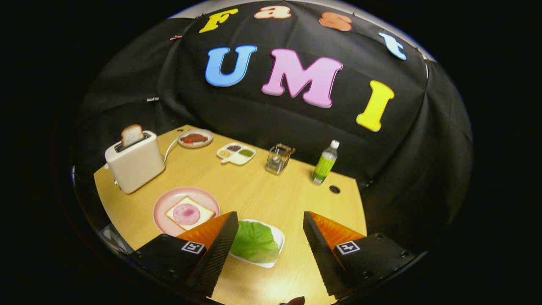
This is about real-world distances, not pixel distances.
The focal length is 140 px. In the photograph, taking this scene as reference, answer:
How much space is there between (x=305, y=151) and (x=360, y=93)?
48.0cm

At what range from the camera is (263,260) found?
0.747 feet

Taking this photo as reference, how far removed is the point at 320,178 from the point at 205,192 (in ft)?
1.444

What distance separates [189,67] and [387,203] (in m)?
1.591

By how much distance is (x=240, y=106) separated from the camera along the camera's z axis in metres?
0.706

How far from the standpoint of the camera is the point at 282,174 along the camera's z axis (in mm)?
586

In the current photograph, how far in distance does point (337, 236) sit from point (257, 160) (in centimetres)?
57.4

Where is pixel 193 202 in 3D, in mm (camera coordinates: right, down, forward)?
(-232, 146, 328)

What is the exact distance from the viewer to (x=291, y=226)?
36.0cm

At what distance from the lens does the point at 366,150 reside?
673mm

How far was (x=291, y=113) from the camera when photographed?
0.668 meters

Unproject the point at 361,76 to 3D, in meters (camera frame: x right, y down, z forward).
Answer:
(0.425, -0.459, 0.467)

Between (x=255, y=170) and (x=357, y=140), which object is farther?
(x=357, y=140)

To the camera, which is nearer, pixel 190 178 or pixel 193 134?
pixel 190 178

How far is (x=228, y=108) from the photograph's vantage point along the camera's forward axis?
0.730 metres

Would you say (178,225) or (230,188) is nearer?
(178,225)

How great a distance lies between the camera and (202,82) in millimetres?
660
